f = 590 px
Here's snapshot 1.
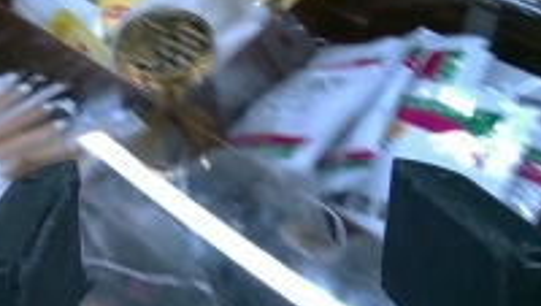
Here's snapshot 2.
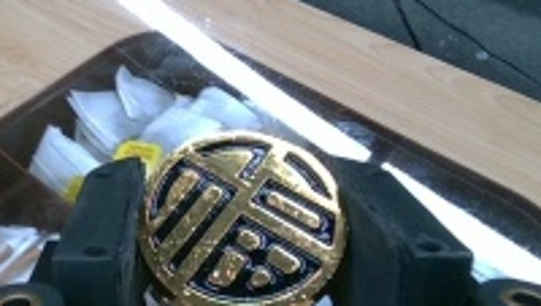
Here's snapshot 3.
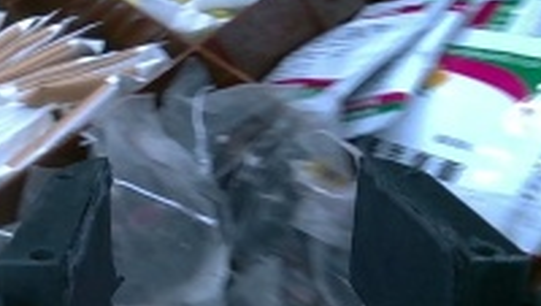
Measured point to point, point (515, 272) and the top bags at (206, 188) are 0.105 m apart.
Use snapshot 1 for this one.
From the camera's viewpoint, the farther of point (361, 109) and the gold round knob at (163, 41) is point (361, 109).
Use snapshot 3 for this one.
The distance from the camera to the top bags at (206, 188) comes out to 0.169 m.
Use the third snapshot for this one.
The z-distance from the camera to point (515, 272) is 0.075 m.
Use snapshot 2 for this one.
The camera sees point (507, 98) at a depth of 0.416 m.
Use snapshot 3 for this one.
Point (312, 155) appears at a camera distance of 0.169 m.
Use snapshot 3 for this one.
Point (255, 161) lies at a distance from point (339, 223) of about 0.030 m.
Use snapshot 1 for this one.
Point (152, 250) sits 0.175 m from the camera.
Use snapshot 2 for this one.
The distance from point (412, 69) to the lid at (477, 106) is 0.051 m.
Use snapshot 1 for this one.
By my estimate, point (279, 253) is 0.176 m from the camera.
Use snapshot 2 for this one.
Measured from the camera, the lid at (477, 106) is 0.409 m away.
